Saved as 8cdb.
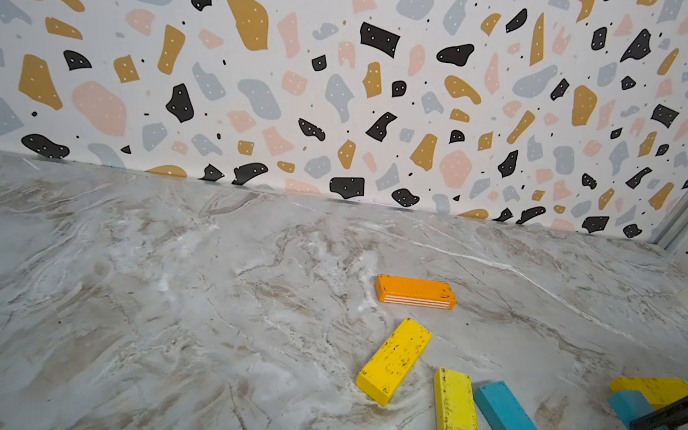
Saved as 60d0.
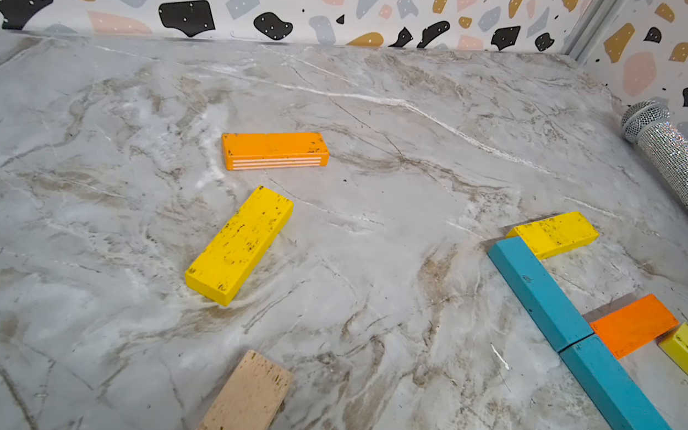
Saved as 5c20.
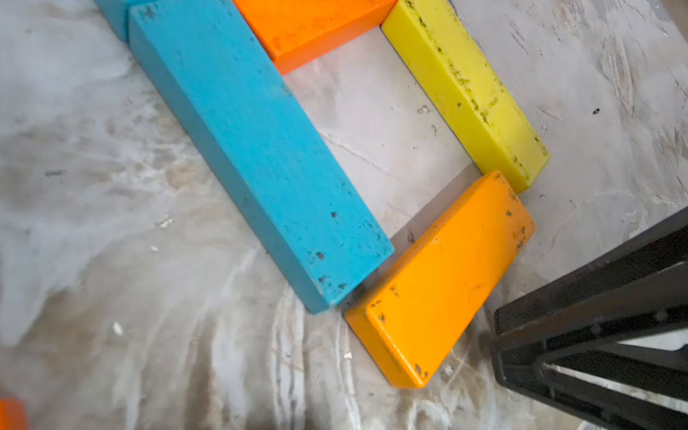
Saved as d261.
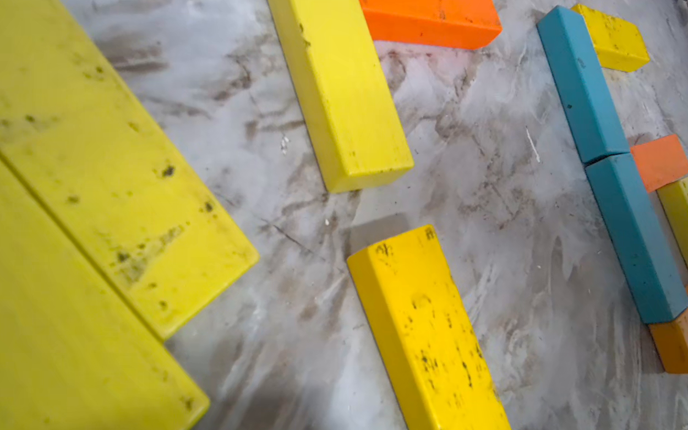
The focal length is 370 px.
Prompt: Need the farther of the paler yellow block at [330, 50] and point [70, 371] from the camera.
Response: paler yellow block at [330, 50]

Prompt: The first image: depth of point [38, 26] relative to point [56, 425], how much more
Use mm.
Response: 194

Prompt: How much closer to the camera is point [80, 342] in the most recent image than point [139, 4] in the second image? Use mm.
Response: 341

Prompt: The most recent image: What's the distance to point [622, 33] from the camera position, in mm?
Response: 280

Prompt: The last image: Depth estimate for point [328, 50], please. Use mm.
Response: 126

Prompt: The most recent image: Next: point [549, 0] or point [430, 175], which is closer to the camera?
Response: point [430, 175]

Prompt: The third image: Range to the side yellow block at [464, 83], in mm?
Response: 158

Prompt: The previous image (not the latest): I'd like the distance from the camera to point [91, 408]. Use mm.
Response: 78

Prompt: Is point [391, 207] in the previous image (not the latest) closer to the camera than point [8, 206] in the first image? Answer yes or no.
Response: Yes.

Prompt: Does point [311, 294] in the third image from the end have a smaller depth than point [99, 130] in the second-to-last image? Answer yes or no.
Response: No.

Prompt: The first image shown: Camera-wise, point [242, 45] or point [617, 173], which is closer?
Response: point [242, 45]

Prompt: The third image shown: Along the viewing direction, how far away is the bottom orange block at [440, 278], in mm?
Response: 118

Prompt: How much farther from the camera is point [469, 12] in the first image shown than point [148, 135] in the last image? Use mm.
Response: 400

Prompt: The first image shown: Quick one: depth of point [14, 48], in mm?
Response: 419

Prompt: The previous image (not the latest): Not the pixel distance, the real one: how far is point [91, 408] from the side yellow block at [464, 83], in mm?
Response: 159

